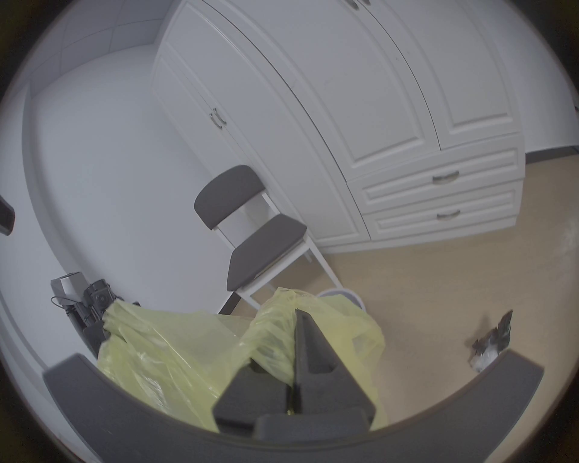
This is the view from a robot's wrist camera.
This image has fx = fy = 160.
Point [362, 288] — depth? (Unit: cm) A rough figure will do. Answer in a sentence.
The camera sees point [362, 288] at a depth of 71 centimeters.
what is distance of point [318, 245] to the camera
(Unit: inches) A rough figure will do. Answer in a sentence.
The camera sees point [318, 245] at a depth of 40 inches.
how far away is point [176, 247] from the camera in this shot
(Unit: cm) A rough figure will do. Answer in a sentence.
The camera is separated from point [176, 247] by 95 centimeters.
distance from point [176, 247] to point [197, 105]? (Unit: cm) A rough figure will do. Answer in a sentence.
Point [197, 105] lies at a distance from point [176, 247] of about 92 centimeters.
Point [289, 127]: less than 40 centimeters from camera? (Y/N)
N.
